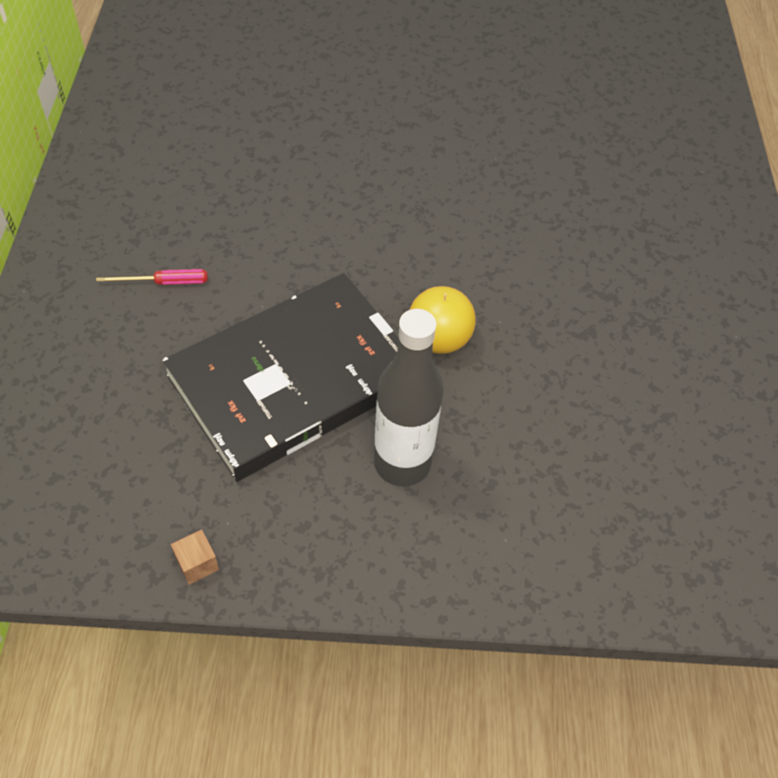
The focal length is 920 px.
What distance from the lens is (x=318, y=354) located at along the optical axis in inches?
38.79

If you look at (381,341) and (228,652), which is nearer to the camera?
(381,341)

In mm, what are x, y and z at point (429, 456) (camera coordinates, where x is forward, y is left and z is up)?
(907, -40, -67)

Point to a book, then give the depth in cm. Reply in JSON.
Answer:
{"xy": [285, 374], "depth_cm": 96.9}

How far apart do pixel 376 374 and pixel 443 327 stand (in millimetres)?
86

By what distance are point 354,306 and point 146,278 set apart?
0.25m

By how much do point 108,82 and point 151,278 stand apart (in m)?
0.38

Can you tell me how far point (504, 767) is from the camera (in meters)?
1.40

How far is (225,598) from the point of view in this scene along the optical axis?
2.817 ft

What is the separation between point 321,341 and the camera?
0.99 metres

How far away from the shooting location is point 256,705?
56.55 inches

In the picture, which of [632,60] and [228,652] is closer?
[632,60]

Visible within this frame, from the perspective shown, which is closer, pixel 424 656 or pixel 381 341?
pixel 381 341

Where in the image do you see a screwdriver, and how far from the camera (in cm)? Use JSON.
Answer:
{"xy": [169, 277], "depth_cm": 105.5}

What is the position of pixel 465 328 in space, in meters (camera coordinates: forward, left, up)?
(0.986, -0.083, 0.065)

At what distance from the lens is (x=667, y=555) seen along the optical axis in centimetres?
90.2

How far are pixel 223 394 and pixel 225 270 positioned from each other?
19.9cm

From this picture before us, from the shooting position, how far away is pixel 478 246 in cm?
112.3

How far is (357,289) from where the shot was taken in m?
1.04
